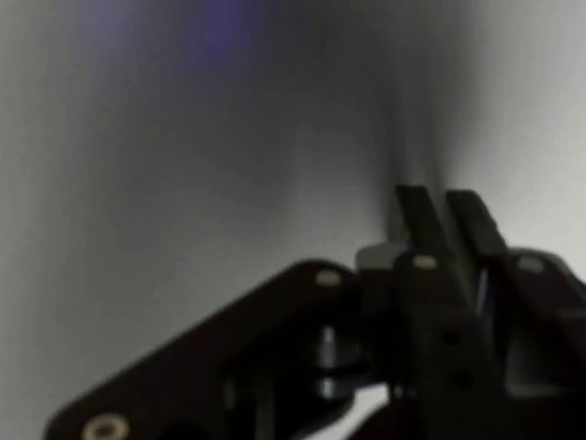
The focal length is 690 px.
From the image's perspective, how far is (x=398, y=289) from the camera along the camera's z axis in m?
0.12

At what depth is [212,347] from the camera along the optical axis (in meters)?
0.10

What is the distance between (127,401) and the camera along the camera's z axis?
0.302 feet

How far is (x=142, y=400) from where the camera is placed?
92 millimetres

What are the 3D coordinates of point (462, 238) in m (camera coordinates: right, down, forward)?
(0.038, 0.004, 0.153)

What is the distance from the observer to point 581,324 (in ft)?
0.34

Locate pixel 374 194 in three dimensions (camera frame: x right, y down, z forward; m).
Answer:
(0.020, -0.006, 0.168)

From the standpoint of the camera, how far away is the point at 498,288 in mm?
132

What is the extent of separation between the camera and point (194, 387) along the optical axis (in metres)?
0.10

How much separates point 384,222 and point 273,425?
65 mm

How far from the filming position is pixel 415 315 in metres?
0.10

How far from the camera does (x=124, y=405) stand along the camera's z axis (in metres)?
0.09

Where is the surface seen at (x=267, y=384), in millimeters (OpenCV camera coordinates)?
(-4, 25, 107)

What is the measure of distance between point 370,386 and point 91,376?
5.6cm
